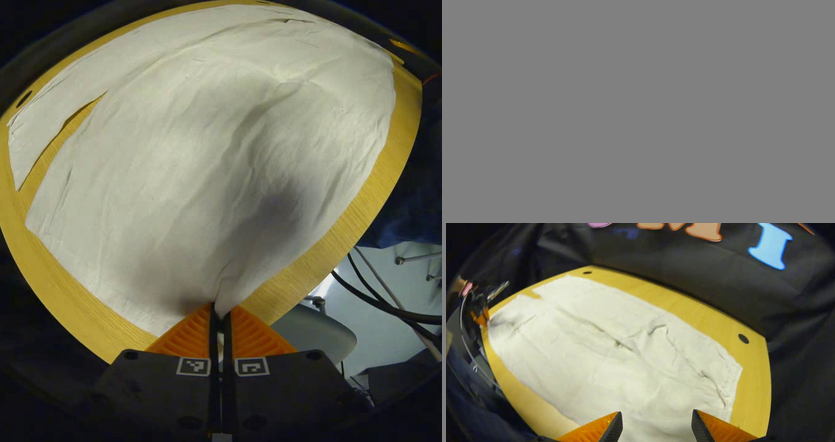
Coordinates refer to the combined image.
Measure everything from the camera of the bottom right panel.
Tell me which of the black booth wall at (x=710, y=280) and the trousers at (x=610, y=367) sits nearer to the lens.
The trousers.
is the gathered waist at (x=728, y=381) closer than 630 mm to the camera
Yes.
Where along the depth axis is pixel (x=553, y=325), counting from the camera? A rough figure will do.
About 355 mm.
